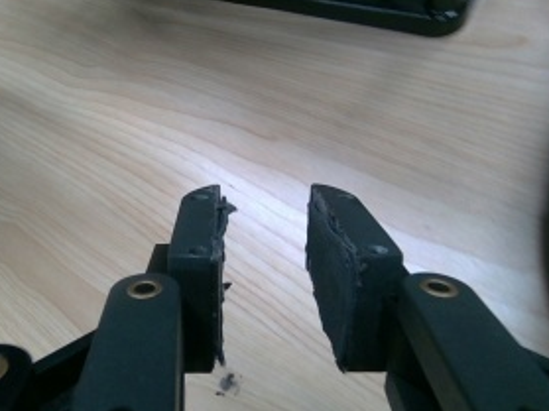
Which of the point at (546, 61) and the point at (176, 260) is the camera farther from? -> the point at (546, 61)
Which of the point at (449, 58) and the point at (365, 386) is the camera farther from? -> the point at (449, 58)
Which of the point at (363, 250) and the point at (16, 321) is the camera farther from? -> the point at (16, 321)
So how far away from us is the point at (288, 290) in this picture? Roughly is fine. -> about 0.20 metres
I'm wondering how far the point at (288, 290) is from the point at (363, 250). Roughly is fine. -> about 0.12 metres
